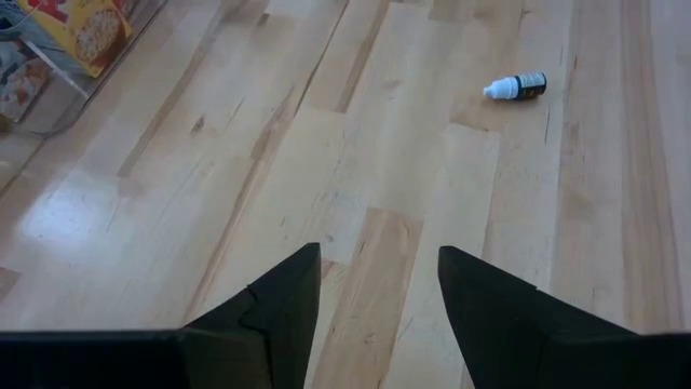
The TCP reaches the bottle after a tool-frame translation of 13.1 cm right, 4.4 cm up and 20.3 cm forward.
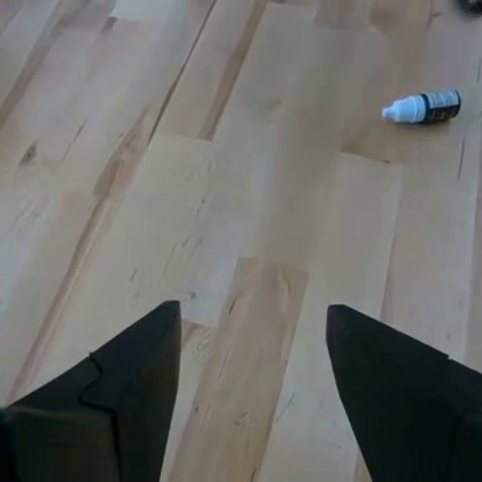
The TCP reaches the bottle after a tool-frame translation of 13.1 cm right, 4.4 cm up and 20.3 cm forward.
